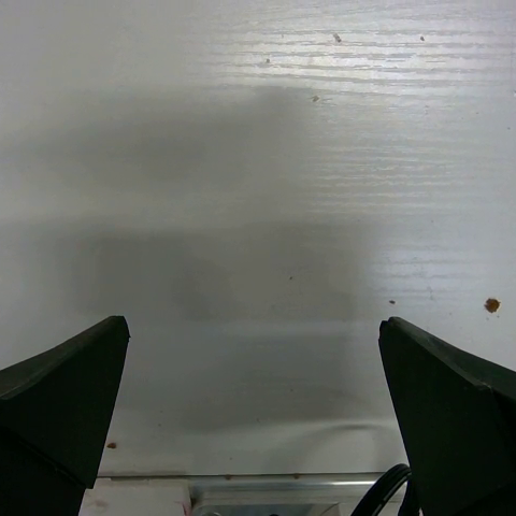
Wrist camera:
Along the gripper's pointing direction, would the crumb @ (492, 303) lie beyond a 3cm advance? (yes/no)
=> no
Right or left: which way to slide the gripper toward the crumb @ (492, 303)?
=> right
